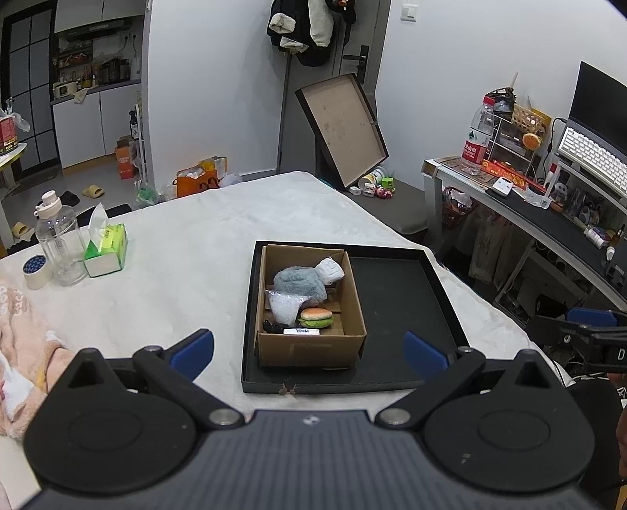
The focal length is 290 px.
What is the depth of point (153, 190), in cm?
155.6
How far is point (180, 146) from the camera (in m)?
1.559
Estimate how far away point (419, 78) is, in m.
1.021
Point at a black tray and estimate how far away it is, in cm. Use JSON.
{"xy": [401, 293], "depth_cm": 62.5}
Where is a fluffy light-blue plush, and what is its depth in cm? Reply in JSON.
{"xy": [299, 280], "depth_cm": 49.9}
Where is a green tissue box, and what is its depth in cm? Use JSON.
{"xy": [107, 261], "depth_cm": 56.2}
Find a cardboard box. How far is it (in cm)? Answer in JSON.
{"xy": [338, 346], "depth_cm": 40.0}
